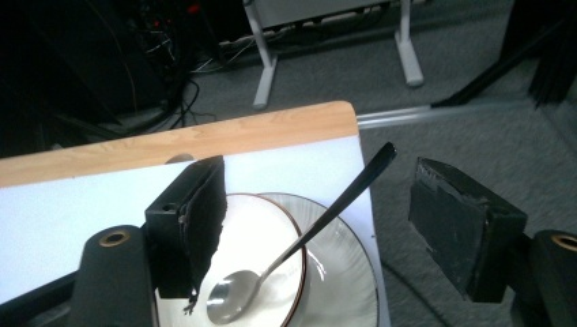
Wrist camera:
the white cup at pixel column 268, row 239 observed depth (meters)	0.217
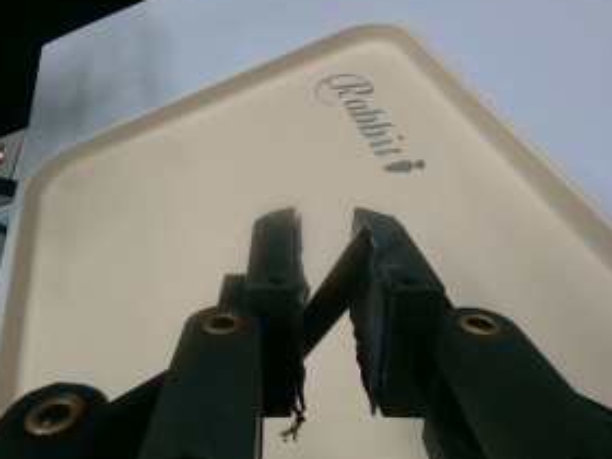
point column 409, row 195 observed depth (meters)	0.229
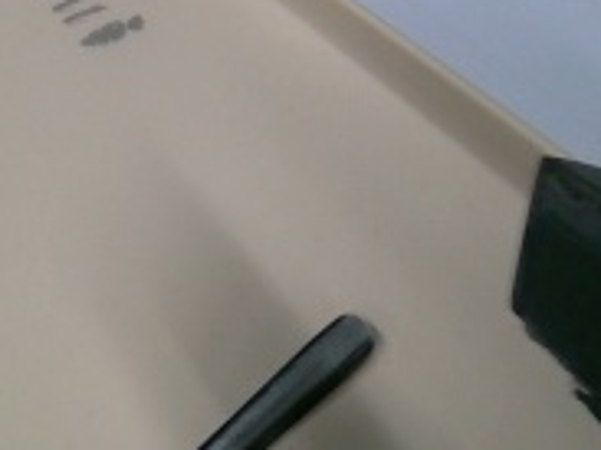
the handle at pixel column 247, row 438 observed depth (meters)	0.151
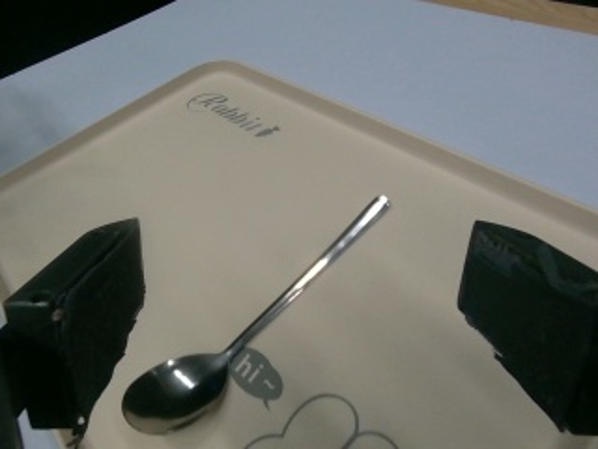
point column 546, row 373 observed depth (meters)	0.074
